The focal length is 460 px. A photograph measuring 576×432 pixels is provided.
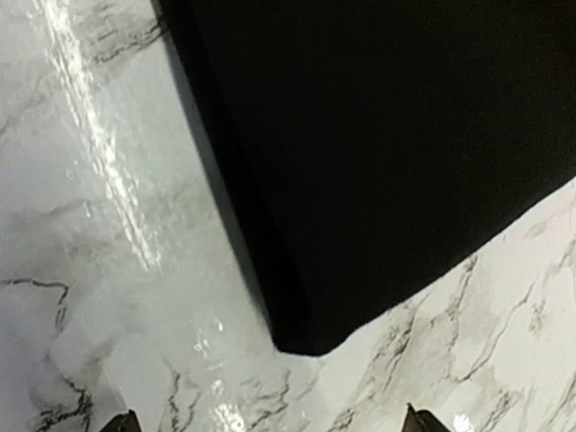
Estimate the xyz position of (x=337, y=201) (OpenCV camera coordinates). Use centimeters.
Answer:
(1.3, -0.4, 12.2)

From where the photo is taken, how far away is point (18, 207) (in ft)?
0.289

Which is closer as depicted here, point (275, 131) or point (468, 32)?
point (275, 131)

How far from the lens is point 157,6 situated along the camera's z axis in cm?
9.8

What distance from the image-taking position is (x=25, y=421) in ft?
0.301

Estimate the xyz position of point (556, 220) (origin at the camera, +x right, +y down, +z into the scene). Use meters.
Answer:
(0.122, 0.003, 0.188)

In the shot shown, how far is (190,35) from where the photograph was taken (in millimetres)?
101

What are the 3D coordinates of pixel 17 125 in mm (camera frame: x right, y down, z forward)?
(-58, -19, 86)

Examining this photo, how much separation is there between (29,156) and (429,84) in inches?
4.45

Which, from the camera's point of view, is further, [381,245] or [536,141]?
[536,141]

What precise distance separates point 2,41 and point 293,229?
82mm

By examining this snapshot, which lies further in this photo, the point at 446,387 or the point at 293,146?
the point at 446,387

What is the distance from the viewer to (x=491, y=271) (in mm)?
166

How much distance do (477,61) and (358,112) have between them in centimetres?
5.7

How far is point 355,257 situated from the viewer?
126 mm

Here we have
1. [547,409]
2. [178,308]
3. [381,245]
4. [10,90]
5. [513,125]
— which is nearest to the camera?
[10,90]

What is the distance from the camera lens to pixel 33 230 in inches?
3.55

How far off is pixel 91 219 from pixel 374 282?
7.8cm

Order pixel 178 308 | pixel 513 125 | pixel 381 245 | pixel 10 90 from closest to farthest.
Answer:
pixel 10 90 < pixel 178 308 < pixel 381 245 < pixel 513 125

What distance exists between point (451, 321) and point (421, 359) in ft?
0.060

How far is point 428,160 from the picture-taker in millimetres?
137

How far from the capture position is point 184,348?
11.0 cm

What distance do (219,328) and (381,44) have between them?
89 mm
